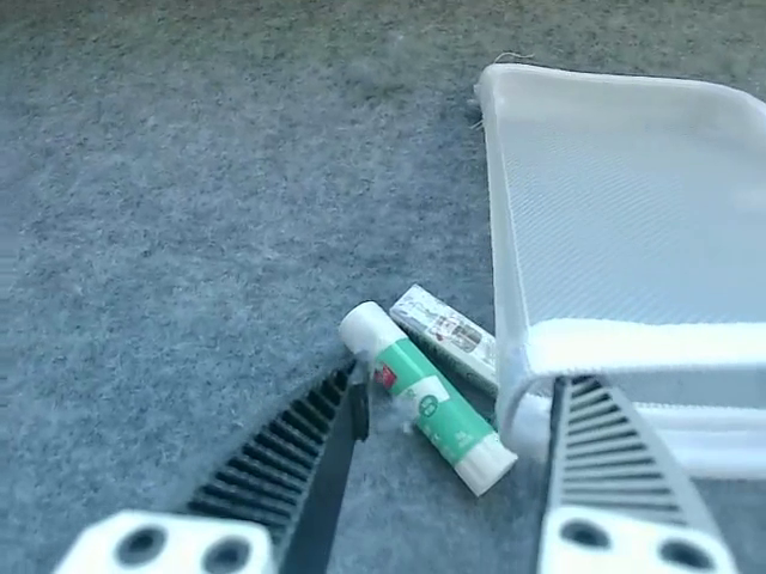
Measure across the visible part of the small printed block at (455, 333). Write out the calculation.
Physical size ≈ 2.1 cm
Edge pixels: (438, 358), (466, 318)
Size in pixels = √((466 - 438)² + (358 - 318)²) = 49 px
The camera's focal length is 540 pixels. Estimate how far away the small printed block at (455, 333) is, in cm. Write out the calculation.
Distance = focal length × physical size / size in pixels = 540 × 2.1 / 49 = 23.1 cm
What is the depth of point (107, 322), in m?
0.25
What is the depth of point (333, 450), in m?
0.11
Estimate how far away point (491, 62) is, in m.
0.35
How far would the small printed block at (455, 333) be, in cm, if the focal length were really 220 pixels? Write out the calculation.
Distance = focal length × physical size / size in pixels = 220 × 2.1 / 49 = 9.4 cm
